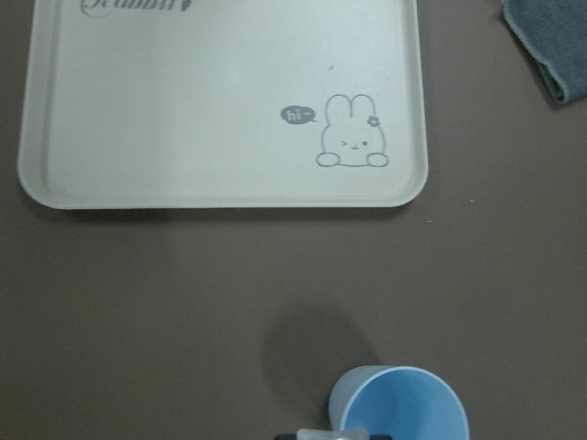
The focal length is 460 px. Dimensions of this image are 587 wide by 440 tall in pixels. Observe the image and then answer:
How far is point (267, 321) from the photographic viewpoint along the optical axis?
1.055 feet

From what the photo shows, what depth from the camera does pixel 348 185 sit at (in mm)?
348

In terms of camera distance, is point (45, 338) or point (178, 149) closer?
point (45, 338)

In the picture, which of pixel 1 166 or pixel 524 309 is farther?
pixel 524 309

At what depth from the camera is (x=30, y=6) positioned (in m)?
0.349

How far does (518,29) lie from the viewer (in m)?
0.387

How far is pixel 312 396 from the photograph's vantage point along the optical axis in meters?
0.314

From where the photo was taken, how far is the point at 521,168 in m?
0.370

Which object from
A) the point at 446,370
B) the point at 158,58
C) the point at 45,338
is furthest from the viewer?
the point at 158,58

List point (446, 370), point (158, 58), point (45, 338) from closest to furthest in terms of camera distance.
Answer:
1. point (45, 338)
2. point (446, 370)
3. point (158, 58)

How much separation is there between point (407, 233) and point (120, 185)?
21.5 cm

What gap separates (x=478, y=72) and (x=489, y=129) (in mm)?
51

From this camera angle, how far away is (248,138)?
1.139 feet

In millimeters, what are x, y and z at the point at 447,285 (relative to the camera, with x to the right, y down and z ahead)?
(117, 49, 343)

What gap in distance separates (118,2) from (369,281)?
0.953 ft

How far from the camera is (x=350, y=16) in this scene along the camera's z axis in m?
0.380

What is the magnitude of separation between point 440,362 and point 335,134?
188 mm

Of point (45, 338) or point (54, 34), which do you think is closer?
point (45, 338)

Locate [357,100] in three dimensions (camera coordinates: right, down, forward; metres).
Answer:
(0.051, -0.096, 0.365)

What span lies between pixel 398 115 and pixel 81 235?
25.5cm

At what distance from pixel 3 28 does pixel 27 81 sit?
48 mm

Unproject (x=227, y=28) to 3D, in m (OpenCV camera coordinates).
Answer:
(-0.053, -0.153, 0.364)

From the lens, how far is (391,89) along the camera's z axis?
37.0 cm
